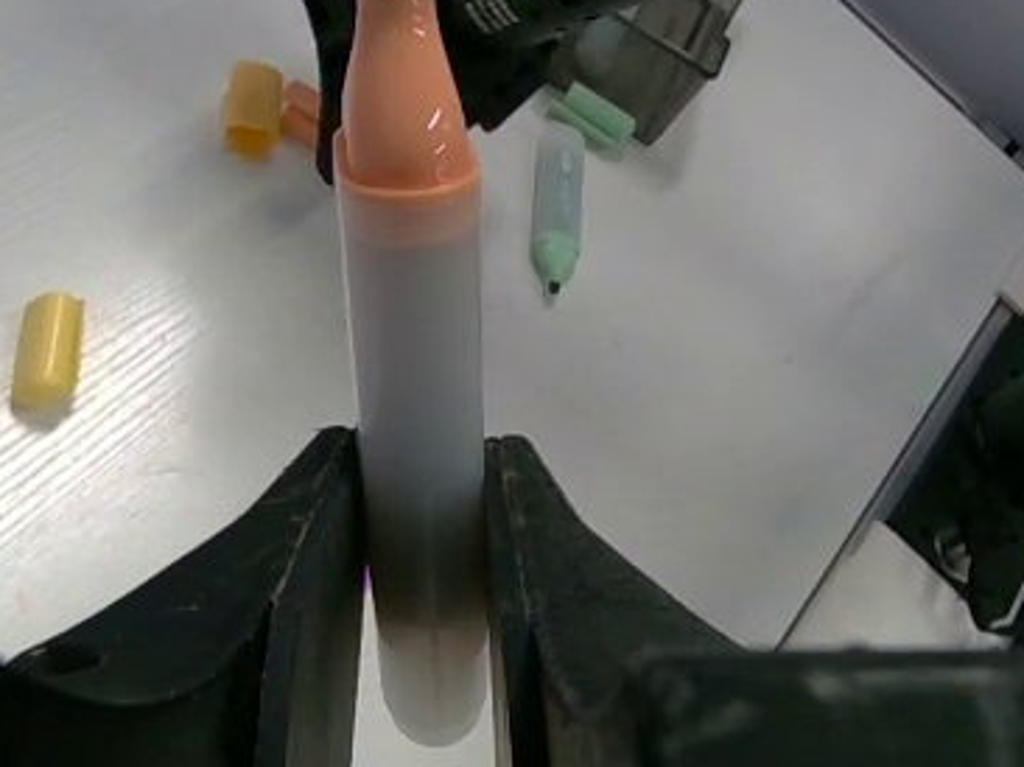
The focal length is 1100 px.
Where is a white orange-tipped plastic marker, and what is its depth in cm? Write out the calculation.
Location: (409, 166)
Edge pixels: (350, 318), (478, 316)
Span in the image = sqrt((478 - 350)^2 + (318 - 316)^2) = 128 px
Actual span ≈ 1.3 cm
Distance = focal length * actual span / span in the image = 1100 * 1.3 / 128 = 11.2 cm
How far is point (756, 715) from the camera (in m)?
0.033
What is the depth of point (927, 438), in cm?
57.6
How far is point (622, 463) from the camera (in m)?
0.490
